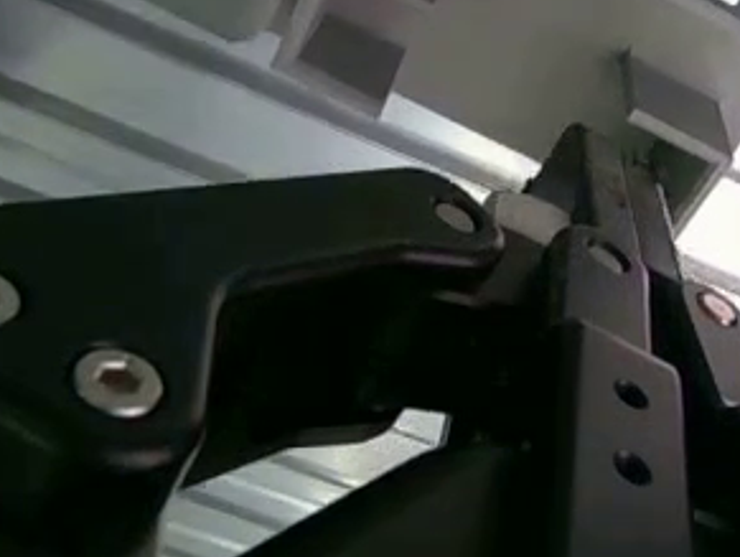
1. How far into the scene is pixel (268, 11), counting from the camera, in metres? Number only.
0.169
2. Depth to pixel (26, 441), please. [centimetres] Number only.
7.0
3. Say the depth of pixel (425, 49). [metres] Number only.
0.310
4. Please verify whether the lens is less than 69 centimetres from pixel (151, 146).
yes
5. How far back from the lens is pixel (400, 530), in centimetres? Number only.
7.8
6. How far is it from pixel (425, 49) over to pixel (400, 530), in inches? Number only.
9.8
